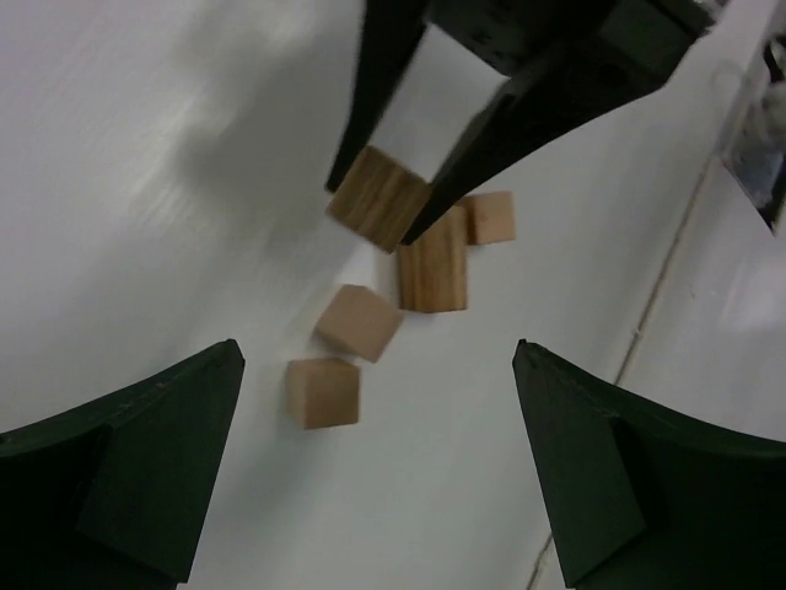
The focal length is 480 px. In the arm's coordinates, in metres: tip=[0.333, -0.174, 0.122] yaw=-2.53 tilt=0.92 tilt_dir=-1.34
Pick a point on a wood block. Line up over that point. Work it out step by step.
Wood block: at (381, 197)
Spot straight below the gripper: (286, 324)
Offset right in the picture: about 0.014 m
Offset up in the picture: about 0.053 m
Picture right, in the arm's axes = (cos(yaw), sin(yaw)) = (cos(-2.53), sin(-2.53)) = (-0.819, -0.574)
Picture up, in the arm's axes = (-sin(yaw), cos(yaw)) = (0.574, -0.819)
Move = offset right * picture right + offset up * picture up = 0.014 * (-0.819, -0.574) + 0.053 * (0.574, -0.819) = (0.019, -0.051) m
Target = tip + move = (0.333, -0.174) + (0.019, -0.051) = (0.352, -0.225) m
Distance to move = sqrt(0.019^2 + (-0.051)^2) = 0.054 m
Lined up before moving (within 0.02 m)? 0.054 >= 0.02, so no
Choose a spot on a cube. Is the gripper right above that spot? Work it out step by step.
Cube: at (323, 386)
Spot straight below the gripper: (286, 324)
Offset right in the picture: about 0.012 m
Offset up in the picture: about -0.030 m
Picture right, in the arm's axes = (cos(yaw), sin(yaw)) = (cos(-2.53), sin(-2.53)) = (-0.819, -0.574)
Picture up, in the arm's axes = (-sin(yaw), cos(yaw)) = (0.574, -0.819)
Move = offset right * picture right + offset up * picture up = 0.012 * (-0.819, -0.574) + (-0.030) * (0.574, -0.819) = (-0.027, 0.018) m
Target = tip + move = (0.333, -0.174) + (-0.027, 0.018) = (0.306, -0.156) m
Distance to move = sqrt((-0.027)^2 + 0.018^2) = 0.032 m
Lined up (within 0.02 m)? 0.032 >= 0.02, so no
